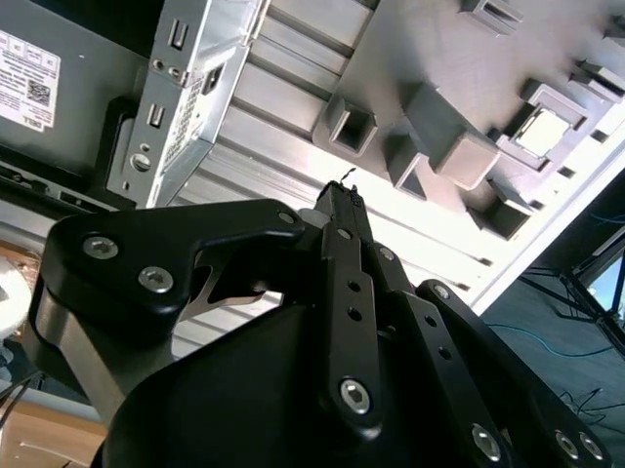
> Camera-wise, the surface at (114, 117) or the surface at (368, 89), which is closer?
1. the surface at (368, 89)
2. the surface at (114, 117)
2
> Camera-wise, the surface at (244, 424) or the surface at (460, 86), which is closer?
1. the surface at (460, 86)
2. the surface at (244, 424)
2
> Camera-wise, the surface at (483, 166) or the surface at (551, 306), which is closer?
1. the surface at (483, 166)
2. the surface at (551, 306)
1
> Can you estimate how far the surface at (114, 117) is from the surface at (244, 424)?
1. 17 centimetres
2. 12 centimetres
1
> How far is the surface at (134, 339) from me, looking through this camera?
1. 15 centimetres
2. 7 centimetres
2
